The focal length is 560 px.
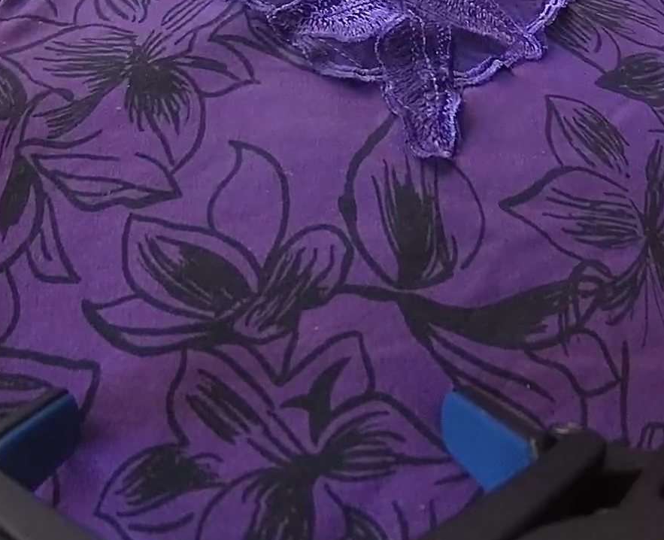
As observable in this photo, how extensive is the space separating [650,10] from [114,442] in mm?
295

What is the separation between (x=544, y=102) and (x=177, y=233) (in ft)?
0.480

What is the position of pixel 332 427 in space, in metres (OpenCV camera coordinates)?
(0.001, 0.042, 0.147)

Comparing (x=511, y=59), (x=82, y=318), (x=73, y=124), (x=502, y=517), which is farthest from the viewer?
(x=511, y=59)

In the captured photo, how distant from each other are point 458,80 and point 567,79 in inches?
1.95

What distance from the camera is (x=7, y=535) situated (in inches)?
2.44

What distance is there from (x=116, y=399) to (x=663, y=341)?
0.172 meters

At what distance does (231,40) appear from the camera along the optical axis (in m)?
0.201

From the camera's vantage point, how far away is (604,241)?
179mm

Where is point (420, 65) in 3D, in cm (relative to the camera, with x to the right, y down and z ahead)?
(3.6, -7.8, 20.5)

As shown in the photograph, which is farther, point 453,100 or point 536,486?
point 453,100

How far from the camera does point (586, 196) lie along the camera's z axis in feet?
0.613

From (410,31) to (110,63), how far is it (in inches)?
4.63

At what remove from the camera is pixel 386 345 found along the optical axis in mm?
159

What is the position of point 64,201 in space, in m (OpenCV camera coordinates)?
(-0.088, -0.023, 0.170)

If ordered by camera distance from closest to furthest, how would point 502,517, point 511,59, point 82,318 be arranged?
point 502,517 → point 82,318 → point 511,59

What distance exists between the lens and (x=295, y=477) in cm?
14.0

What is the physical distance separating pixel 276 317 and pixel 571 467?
0.322 ft

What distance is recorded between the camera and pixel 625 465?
0.083m

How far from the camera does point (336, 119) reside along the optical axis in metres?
0.192

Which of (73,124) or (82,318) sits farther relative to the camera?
(73,124)

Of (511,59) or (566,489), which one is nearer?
(566,489)

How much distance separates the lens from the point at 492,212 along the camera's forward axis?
0.181m
